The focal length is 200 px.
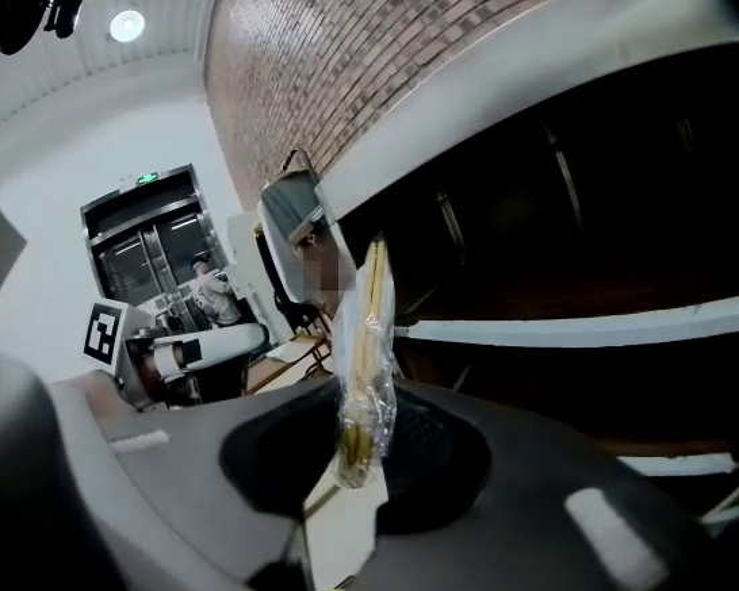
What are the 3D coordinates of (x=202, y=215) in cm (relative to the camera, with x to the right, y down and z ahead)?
(-265.5, -122.7, 253.2)

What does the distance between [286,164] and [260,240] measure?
611 mm

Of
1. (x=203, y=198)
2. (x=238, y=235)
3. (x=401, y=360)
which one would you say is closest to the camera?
(x=401, y=360)

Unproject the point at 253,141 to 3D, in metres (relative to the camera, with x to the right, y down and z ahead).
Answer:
(-1.146, -1.515, 1.528)

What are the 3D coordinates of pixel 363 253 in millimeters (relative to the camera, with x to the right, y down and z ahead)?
(-11, -79, 379)

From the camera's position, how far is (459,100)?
0.435ft

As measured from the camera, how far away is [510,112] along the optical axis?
0.113m

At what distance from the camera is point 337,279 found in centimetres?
50.5

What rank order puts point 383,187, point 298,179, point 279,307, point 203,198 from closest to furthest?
point 383,187
point 298,179
point 279,307
point 203,198

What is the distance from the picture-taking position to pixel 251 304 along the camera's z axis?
9.465 feet

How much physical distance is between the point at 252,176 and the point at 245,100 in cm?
83.6

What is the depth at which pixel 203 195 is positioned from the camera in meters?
2.410

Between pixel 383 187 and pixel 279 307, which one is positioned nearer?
pixel 383 187

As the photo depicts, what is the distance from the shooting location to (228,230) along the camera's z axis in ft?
6.649

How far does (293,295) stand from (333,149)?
0.803 meters

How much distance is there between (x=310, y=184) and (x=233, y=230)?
1640mm

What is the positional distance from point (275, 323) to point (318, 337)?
1.597 meters

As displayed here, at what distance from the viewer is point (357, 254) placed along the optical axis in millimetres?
372

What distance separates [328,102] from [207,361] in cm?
122.5

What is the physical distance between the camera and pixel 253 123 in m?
1.379

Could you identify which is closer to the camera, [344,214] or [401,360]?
[344,214]

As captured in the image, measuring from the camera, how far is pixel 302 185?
34.01 inches
